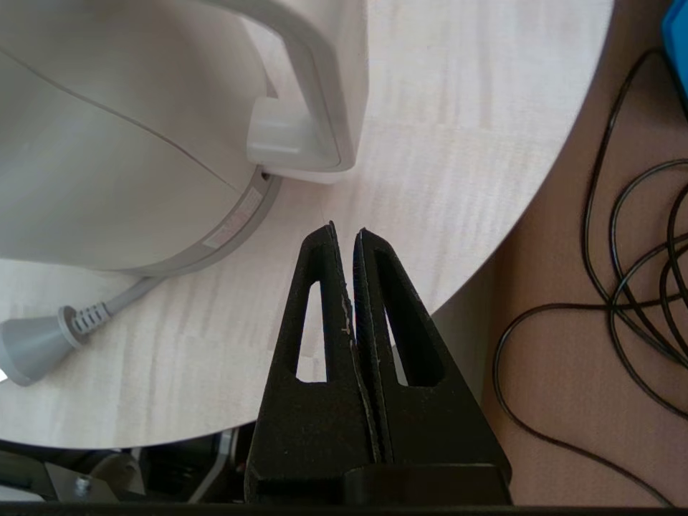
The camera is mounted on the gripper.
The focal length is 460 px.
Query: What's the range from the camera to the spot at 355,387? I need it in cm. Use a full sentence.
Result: From the viewpoint of this photo, the spot at 355,387 is 8.2 cm away.
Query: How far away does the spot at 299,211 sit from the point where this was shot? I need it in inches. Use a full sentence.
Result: Seen from the camera, the spot at 299,211 lies at a depth of 9.7 in.
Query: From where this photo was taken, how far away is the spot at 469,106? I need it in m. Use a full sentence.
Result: The z-distance from the camera to the spot at 469,106 is 0.243 m.
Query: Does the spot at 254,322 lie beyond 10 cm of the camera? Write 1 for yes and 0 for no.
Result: 1
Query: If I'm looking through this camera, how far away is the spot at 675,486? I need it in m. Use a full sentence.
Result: The depth of the spot at 675,486 is 0.507 m.
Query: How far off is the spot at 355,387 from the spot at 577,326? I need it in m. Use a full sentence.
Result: Measured in 3D, the distance from the spot at 577,326 to the spot at 355,387 is 0.510 m.
